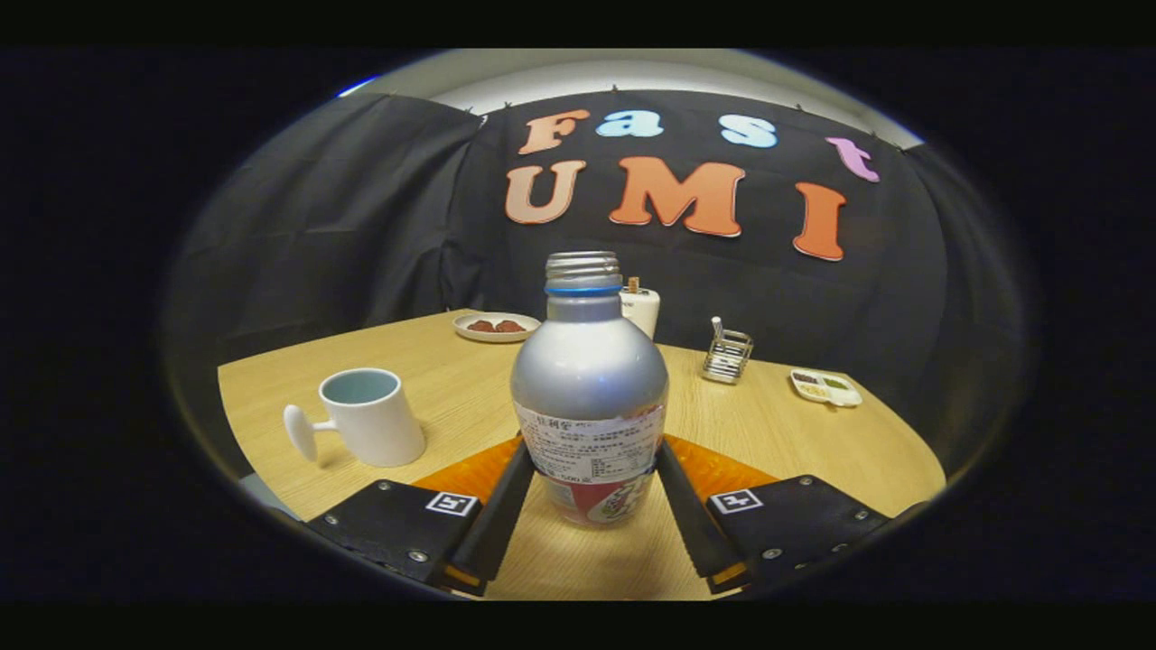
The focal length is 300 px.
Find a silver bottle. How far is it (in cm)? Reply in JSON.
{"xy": [589, 379], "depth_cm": 9.6}
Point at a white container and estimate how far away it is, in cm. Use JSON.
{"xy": [643, 309], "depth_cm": 49.5}
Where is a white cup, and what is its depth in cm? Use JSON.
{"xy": [370, 417], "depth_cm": 15.8}
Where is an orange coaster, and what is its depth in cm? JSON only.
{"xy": [465, 471], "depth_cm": 10.5}
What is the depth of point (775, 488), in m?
0.072
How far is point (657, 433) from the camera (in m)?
0.117
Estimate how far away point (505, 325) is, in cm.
60.2
